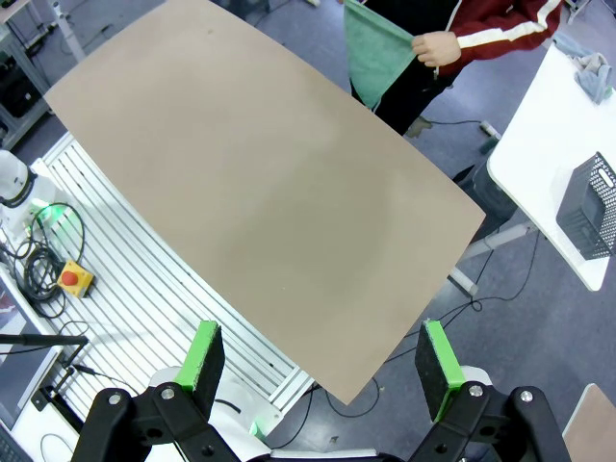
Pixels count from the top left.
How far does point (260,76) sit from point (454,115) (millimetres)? around 1599 mm
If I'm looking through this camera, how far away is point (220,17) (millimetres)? around 909 mm
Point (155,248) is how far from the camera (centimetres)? around 85.8 cm
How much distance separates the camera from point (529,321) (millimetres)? around 1740 mm
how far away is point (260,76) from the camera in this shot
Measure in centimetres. around 86.4 cm
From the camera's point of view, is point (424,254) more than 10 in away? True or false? true
